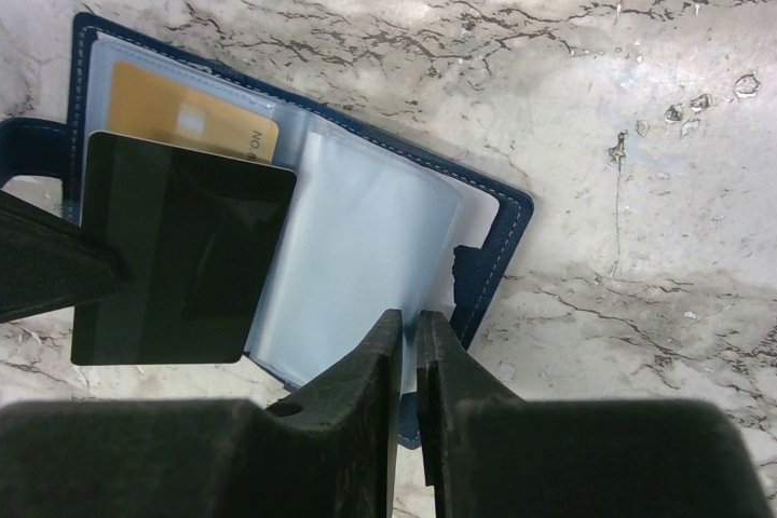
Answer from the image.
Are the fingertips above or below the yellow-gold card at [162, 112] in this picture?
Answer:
In the picture, the fingertips are below the yellow-gold card at [162, 112].
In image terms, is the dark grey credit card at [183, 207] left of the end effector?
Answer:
yes
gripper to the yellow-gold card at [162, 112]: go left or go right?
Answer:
That's left.
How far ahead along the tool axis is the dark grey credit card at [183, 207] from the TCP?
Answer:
2.2 cm from the fingertips.
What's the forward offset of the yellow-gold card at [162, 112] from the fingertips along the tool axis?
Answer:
About 5.0 cm.
